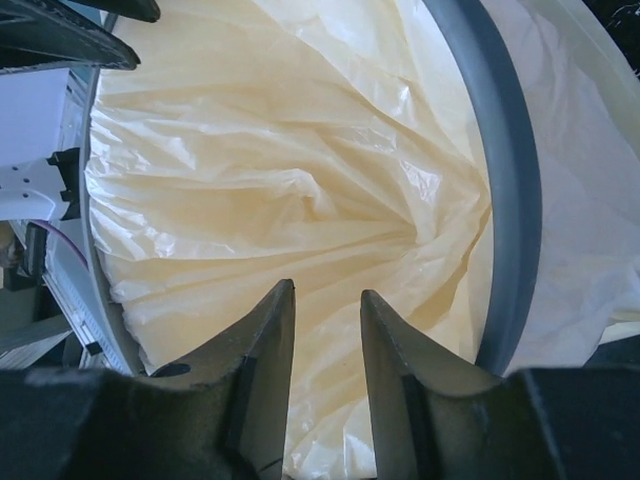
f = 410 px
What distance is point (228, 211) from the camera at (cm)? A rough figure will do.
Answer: Around 27 cm.
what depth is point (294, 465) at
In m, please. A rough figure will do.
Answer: I'd estimate 0.18 m.
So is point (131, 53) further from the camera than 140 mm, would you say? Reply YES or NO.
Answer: YES
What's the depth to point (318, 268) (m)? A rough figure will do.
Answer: That's 0.30 m.
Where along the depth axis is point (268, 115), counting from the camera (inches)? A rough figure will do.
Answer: Close to 10 in.
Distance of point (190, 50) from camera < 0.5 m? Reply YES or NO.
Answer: YES
